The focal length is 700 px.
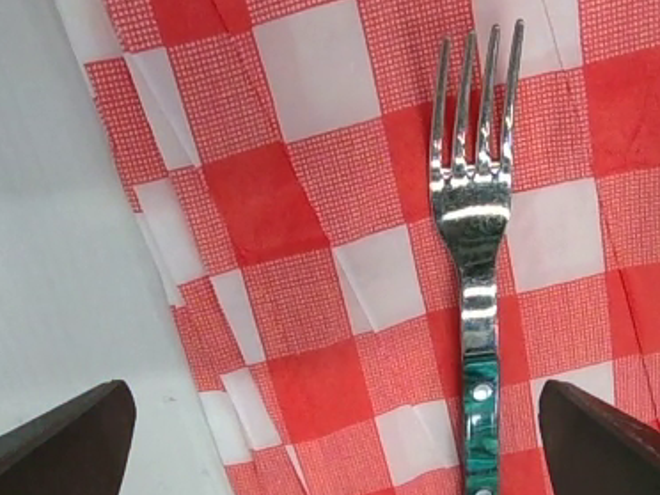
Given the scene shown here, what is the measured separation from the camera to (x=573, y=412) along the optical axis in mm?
126

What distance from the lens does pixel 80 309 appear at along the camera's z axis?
21.2 cm

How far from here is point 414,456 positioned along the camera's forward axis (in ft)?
0.774

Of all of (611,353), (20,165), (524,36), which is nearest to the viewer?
(524,36)

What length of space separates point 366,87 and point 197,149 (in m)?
0.048

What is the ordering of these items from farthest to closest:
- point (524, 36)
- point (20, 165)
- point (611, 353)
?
point (611, 353)
point (20, 165)
point (524, 36)

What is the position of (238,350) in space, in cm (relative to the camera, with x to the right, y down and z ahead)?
(-2.8, 3.2, 21.4)

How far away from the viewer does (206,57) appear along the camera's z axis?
0.593 ft

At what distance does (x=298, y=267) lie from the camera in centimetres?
20.6

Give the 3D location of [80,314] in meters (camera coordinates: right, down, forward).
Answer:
(-0.076, 0.021, 0.213)

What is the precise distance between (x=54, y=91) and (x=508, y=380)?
0.528 feet

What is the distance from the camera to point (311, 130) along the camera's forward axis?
192mm

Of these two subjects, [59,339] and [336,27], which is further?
[59,339]

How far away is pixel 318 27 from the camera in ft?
0.598

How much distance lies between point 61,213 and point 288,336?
0.075 m

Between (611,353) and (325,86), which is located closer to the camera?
(325,86)

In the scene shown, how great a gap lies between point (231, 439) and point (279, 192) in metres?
0.087

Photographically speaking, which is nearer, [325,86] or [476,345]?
[325,86]

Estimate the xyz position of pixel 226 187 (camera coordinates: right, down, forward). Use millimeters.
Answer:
(-29, -16, 195)

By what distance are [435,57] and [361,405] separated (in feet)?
0.360

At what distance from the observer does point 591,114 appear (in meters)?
0.194

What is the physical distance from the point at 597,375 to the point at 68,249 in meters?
0.172

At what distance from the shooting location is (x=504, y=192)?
0.199 metres
